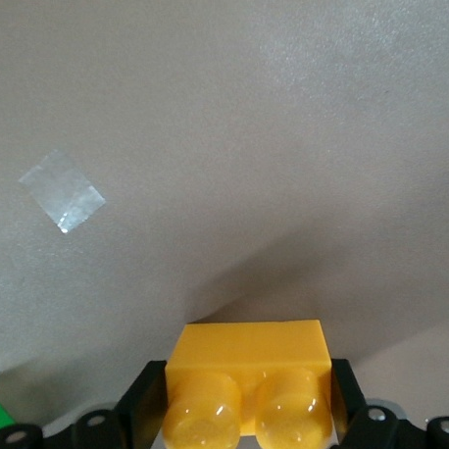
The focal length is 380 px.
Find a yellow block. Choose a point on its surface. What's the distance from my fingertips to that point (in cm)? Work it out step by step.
Where the fingertips would meet: at (249, 375), depth: about 16.4 cm
Yellow block: at (243, 378), depth: about 14.0 cm
Ahead = object depth - fingertip depth = 14.0 - 16.4 = -2.4 cm
Right of the fingertips: about -0.1 cm
Down from the fingertips: about -0.8 cm
Total distance = sqrt(ahead^2 + right^2 + down^2) = sqrt((-2.4)^2 + (-0.1)^2 + (-0.8)^2) = 2.5 cm
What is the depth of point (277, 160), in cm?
16.2
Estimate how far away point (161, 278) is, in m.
0.171
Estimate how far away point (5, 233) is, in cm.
16.5
